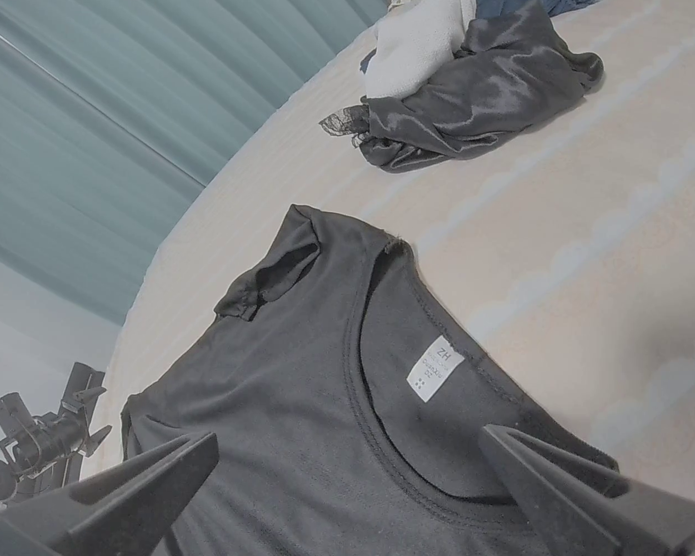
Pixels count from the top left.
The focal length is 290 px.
Camera-to-pixel column 117, row 311 range?
(a) 141.3cm (b) 200.7cm

b

Check if pixel column 311, row 450 is closer to camera than pixel column 129, row 264.
(a) Yes (b) No

a

Can you tell if pixel column 110, row 306 is closer to the camera than pixel column 460, row 258?
(a) Yes (b) No

b

What is the distance between the camera and pixel column 374, row 361?
(a) 6.2cm (b) 17.2cm (c) 3.7cm (d) 10.3cm

b

How far does the camera sit from pixel column 573, row 429?
(a) 9.2cm (b) 6.1cm (c) 13.9cm

a

What is the direct line distance between pixel column 460, row 258 and pixel column 110, row 306?
(a) 271.3cm (b) 483.9cm

a

